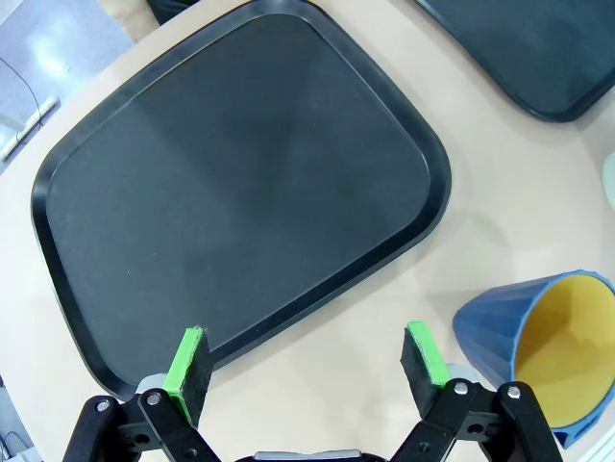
How far into the scene is pixel (x=325, y=205), counting from the camera in metres?
=> 0.256 meters
In three-dimensional space, how far apart are pixel (x=166, y=143) and pixel (x=397, y=165) in metres?
=> 0.193 meters
Give an estimate of the distance between pixel (x=496, y=172) and pixel (x=325, y=205). (in metres)
=> 0.142 meters
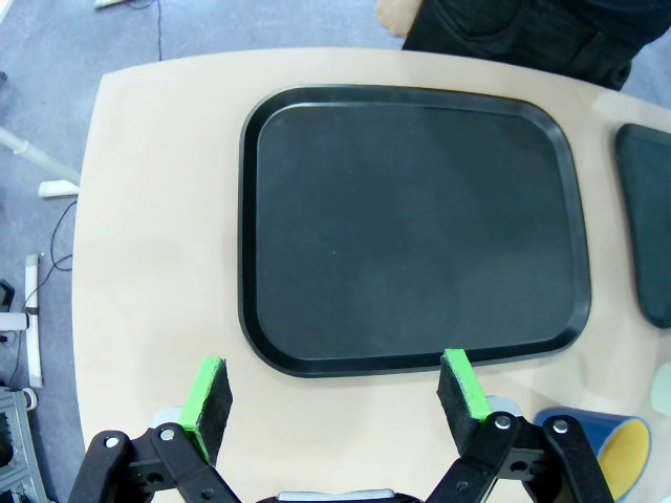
How far into the scene is pixel (x=605, y=137), counting from the camera in metres?
=> 0.376 meters
In three-dimensional space, how far apart are pixel (x=467, y=67) and pixel (x=605, y=137) in metres?
=> 0.203 meters
Give an estimate of the distance between pixel (x=111, y=437) and pixel (x=92, y=282). (in metres)
=> 0.287 meters
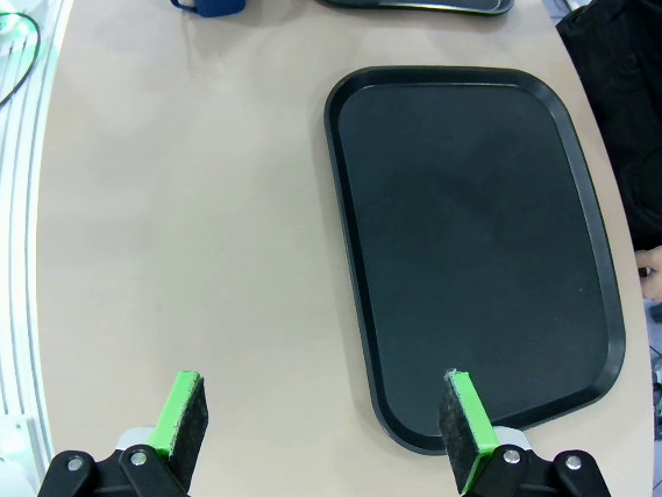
How far into the scene is pixel (x=349, y=123), counting from the camera in metres?
=> 0.370 meters
In three-dimensional space, how far apart are pixel (x=284, y=418) and pixel (x=280, y=49) in metres?
=> 0.340 meters
Give an estimate of the distance between pixel (x=141, y=211) and pixel (x=616, y=160). (in metres)
=> 0.523 meters
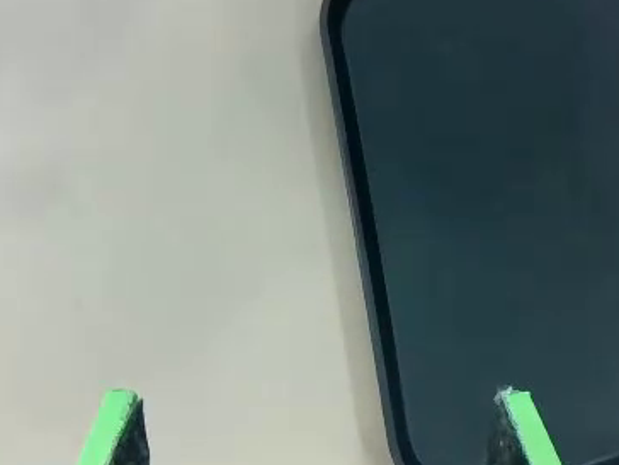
How far into the scene is pixel (x=545, y=223), counting from the camera in metres?
=> 0.349 meters
In three-dimensional space, how far apart are pixel (x=306, y=365) and pixel (x=437, y=394) in metres?
=> 0.074 meters
Give an estimate of the distance between pixel (x=545, y=223) and pixel (x=371, y=435). (in metres)
=> 0.159 meters
